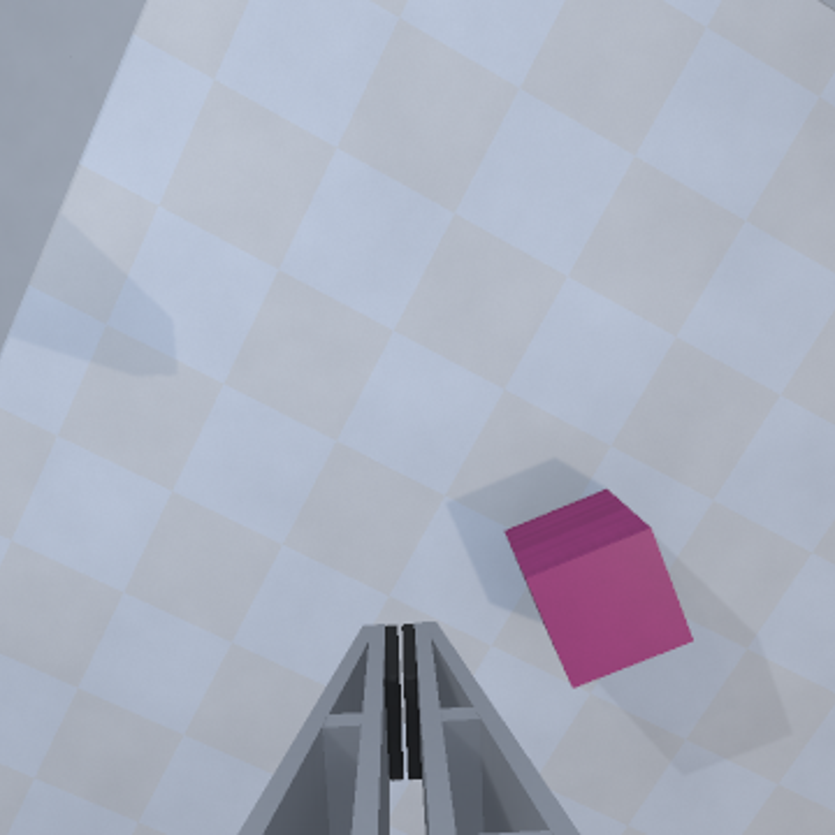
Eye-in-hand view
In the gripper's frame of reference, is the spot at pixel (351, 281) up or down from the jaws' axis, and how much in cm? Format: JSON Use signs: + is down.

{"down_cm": -7.0}

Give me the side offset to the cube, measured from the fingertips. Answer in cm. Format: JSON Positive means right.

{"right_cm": 6.3}

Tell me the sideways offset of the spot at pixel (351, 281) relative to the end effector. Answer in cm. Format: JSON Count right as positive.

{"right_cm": -1.6}

